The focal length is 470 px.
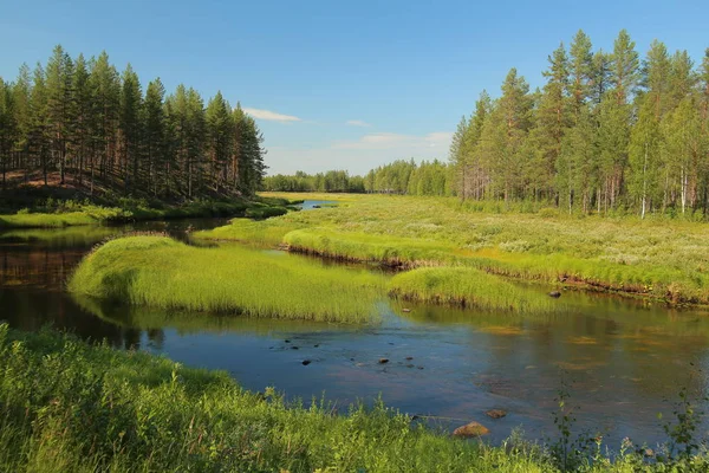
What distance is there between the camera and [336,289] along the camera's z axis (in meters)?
28.0

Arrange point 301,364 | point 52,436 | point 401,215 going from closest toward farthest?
point 52,436 < point 301,364 < point 401,215

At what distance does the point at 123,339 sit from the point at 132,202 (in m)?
62.4

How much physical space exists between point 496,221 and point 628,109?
31.9m

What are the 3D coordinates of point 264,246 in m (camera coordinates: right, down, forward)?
(-9.49, 1.05, 49.41)

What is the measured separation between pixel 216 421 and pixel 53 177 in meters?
82.0

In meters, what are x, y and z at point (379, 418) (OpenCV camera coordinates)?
(0.58, 4.15, 10.77)

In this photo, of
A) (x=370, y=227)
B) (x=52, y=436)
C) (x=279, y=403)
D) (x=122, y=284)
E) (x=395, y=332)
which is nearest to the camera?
(x=52, y=436)

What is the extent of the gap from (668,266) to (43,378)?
118ft

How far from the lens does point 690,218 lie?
186 ft

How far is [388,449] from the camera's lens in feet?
26.8

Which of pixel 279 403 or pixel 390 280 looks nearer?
pixel 279 403

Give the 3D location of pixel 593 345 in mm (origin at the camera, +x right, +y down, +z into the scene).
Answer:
(10643, 4861, 20922)

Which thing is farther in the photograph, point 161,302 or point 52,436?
point 161,302

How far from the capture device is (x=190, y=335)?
837 inches

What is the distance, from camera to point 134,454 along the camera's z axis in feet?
17.8

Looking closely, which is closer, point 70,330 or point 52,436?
point 52,436

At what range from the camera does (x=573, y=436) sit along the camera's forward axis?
40.9 ft

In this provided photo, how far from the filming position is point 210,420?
7730 millimetres

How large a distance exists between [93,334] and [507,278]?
87.1 feet

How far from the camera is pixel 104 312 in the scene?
950 inches

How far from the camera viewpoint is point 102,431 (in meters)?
5.45

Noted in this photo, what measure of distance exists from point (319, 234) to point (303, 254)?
5.24 metres
